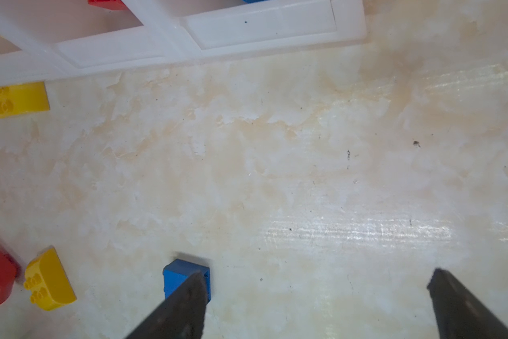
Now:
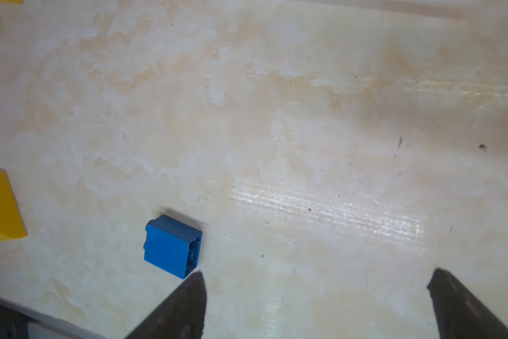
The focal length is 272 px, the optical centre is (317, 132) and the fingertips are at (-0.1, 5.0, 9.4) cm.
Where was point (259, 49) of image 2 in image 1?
[223, 103]
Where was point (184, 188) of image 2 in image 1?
[189, 232]
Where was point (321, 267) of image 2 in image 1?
[311, 280]
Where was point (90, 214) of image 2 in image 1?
[121, 271]
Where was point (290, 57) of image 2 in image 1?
[247, 104]
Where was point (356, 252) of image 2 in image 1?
[336, 260]
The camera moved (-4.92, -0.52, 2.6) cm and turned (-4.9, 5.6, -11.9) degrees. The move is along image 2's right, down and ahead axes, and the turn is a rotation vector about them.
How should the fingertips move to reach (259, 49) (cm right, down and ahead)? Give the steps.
In image 1: (223, 103)
Lens distortion: small
Corrected for the turn = (223, 103) rotated by (4.9, -5.6, 11.9) degrees = (202, 55)
Shift in x = 202 - 259 = -57 px
Pixels from centre = 202 - 317 = -115 px
Depth = (focal length × move right - pixels from centre × move ahead) / shift = (272 × (-4.92) - (-115) × 2.6) / (-57) = (-1338.24 - (-299)) / (-57) = -1039.24 / (-57) = 18.2 cm
Right of the camera ≈ -3.9 cm
Down from the camera ≈ -5.2 cm
From the fingertips = (right, down, depth) - fingertips = (-3.9, -5.2, 18.2) - (-0.1, 5.0, 9.4) = (-3.8, -10.2, 8.8) cm
Would closing now pinch that exact spot? no
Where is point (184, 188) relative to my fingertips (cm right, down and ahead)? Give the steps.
In image 1: (189, 232)
Lens distortion: small
Corrected for the turn = (189, 232) rotated by (4.9, -5.6, 11.9) degrees = (142, 179)
Shift in x = 142 - 184 = -42 px
Pixels from centre = 142 - 317 = -175 px
Depth = (focal length × move right - pixels from centre × move ahead) / shift = (272 × (-4.92) - (-175) × 2.6) / (-42) = (-1338.24 - (-455)) / (-42) = -883.24 / (-42) = 21.0 cm
Right of the camera ≈ -10.3 cm
Down from the camera ≈ 4.1 cm
From the fingertips = (right, down, depth) - fingertips = (-10.3, 4.1, 21.0) - (-0.1, 5.0, 9.4) = (-10.2, -0.9, 11.6) cm
Would closing now pinch that exact spot? no
